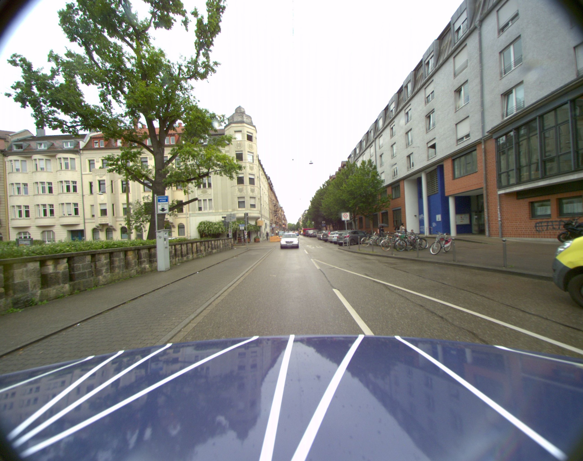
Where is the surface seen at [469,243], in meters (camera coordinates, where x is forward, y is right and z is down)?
(13.87, 12.01, 0.71)

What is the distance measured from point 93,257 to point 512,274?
1289 cm

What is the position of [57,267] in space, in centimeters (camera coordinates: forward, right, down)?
(516, -594, 86)

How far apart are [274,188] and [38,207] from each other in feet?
180

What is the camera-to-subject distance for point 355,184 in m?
26.1

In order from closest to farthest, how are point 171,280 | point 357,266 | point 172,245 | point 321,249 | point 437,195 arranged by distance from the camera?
point 171,280 < point 357,266 < point 172,245 < point 321,249 < point 437,195

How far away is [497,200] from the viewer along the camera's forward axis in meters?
14.0

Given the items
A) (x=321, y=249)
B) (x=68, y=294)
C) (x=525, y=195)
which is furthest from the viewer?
(x=321, y=249)

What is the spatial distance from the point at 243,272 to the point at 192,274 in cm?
205

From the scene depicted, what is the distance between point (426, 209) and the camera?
856 inches

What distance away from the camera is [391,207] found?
28.6 m

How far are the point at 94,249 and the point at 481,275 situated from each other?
13011 millimetres

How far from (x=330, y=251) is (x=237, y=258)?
25.1 ft

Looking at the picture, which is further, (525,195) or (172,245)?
(525,195)

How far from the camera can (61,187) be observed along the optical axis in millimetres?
31930

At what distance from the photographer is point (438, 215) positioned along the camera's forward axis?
20.4m

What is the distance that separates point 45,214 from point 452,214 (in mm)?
54698

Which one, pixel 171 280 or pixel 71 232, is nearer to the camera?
pixel 171 280

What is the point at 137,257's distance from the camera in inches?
309

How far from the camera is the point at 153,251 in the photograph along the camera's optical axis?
8719mm

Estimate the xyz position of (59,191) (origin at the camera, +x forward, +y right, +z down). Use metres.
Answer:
(32.25, -36.78, -6.46)

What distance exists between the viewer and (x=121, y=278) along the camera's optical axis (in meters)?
7.06

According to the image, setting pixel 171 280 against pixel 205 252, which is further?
pixel 205 252
